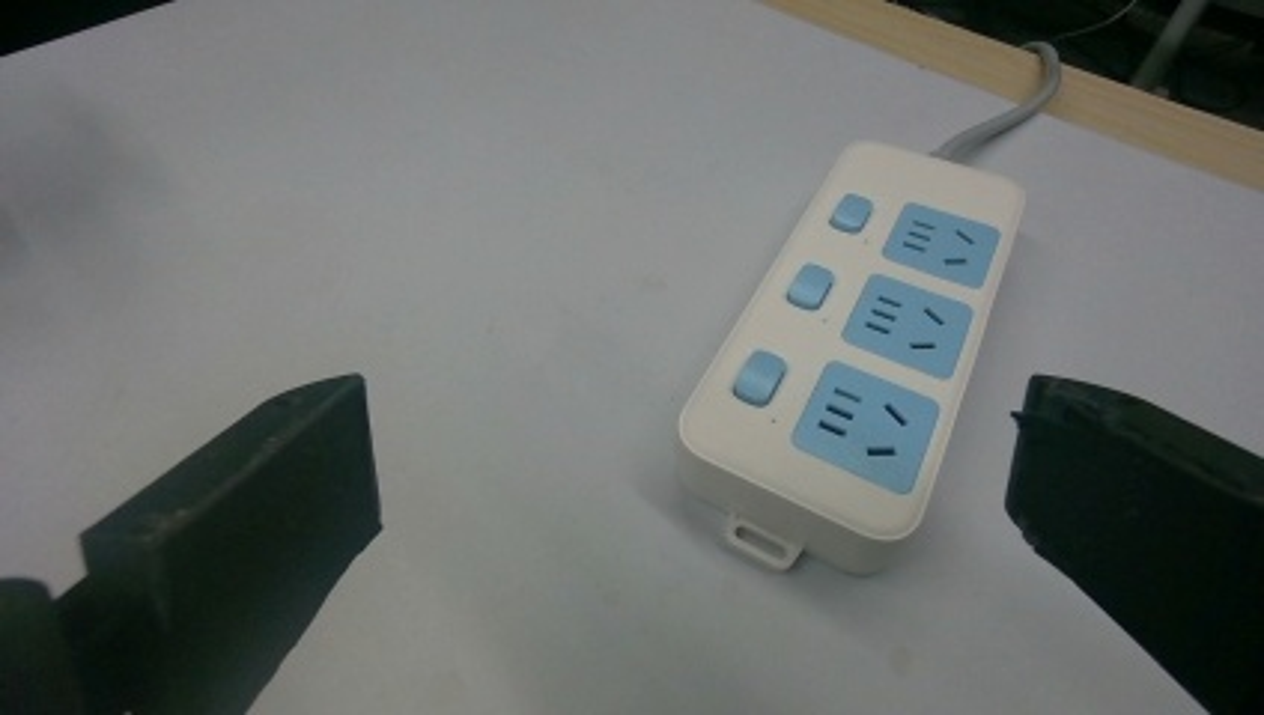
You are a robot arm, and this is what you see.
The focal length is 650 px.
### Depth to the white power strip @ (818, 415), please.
approximately 19cm

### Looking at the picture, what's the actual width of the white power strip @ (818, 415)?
approximately 7cm

